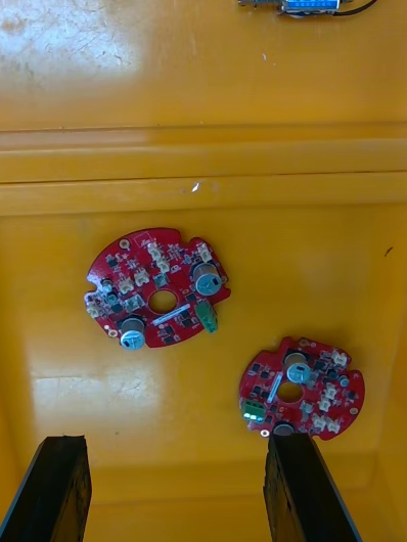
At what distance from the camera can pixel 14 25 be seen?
0.678ft

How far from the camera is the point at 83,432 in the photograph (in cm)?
31.4

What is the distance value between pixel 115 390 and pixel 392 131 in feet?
0.82

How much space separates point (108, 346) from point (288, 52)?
22.1cm

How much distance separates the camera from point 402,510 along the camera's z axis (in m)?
0.32

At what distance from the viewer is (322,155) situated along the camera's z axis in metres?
0.19

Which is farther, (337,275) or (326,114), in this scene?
(337,275)

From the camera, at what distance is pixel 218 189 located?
7.36 inches

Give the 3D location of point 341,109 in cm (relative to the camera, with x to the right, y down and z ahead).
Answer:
(8.2, -9.6, 24.1)

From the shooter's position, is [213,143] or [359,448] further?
[359,448]

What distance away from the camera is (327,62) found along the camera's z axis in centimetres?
23.0

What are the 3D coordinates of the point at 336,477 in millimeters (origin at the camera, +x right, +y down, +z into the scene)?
(114, 176, 353)

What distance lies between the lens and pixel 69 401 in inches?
11.89

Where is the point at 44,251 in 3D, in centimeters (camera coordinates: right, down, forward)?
(-10.3, -1.3, 25.5)

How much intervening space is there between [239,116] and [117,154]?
94 millimetres

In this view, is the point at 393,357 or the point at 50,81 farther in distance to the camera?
the point at 393,357

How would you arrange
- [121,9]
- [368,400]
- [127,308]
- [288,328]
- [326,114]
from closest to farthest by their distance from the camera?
[121,9] → [326,114] → [127,308] → [288,328] → [368,400]

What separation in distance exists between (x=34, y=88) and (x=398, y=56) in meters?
0.21

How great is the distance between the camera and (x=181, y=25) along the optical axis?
216mm

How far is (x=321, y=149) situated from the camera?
0.18 m

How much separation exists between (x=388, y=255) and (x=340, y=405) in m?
0.12

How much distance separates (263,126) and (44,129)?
130 mm

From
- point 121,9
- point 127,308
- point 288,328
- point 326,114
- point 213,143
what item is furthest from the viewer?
point 288,328
